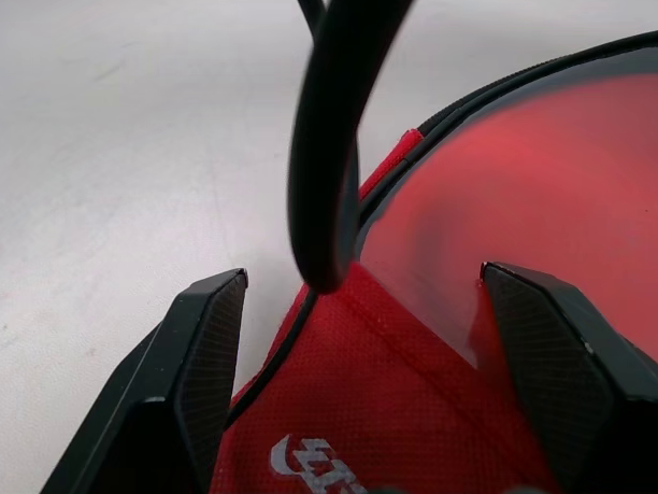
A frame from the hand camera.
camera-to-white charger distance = Not in the image.
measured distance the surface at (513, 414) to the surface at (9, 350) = 140 mm.
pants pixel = No pants in view.
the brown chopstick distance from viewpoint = Not in the image.
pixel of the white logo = (314, 465)
